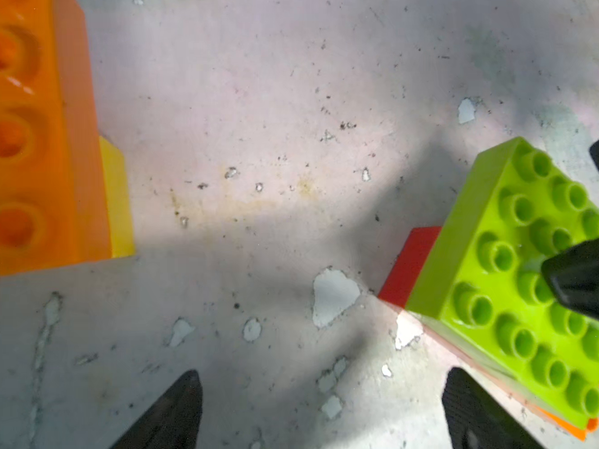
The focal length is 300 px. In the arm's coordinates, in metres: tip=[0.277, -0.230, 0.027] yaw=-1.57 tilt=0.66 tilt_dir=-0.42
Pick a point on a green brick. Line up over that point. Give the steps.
Green brick: at (523, 213)
Spot straight below the gripper: (311, 355)
Gap right in the image ≈ 0.060 m
Gap up in the image ≈ 0.047 m
Image right, in the arm's axes = (cos(yaw), sin(yaw)) = (cos(-1.57), sin(-1.57)) = (0.001, -1.000)
Image up, in the arm's axes = (-sin(yaw), cos(yaw)) = (1.000, 0.001)
Move = gap right · image right + gap up · image up = 0.060 · (0.001, -1.000) + 0.047 · (1.000, 0.001) = (0.047, -0.060) m
Goal = tip + move = (0.277, -0.230) + (0.047, -0.060) = (0.324, -0.290) m
Length of the move = √(0.047² + (-0.060)²) = 0.076 m
Lined up already (within 0.02 m)? 0.076 ≥ 0.02, so no
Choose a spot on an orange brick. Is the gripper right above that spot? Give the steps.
Orange brick: at (4, 209)
Spot straight below the gripper: (311, 355)
Gap right in the image ≈ -0.072 m
Gap up in the image ≈ 0.044 m
Image right, in the arm's axes = (cos(yaw), sin(yaw)) = (cos(-1.57), sin(-1.57)) = (0.001, -1.000)
Image up, in the arm's axes = (-sin(yaw), cos(yaw)) = (1.000, 0.001)
Move = gap right · image right + gap up · image up = -0.072 · (0.001, -1.000) + 0.044 · (1.000, 0.001) = (0.044, 0.072) m
Goal = tip + move = (0.277, -0.230) + (0.044, 0.072) = (0.321, -0.158) m
Length of the move = √(0.044² + 0.072²) = 0.084 m
Lined up (within 0.02 m)? 0.084 ≥ 0.02, so no
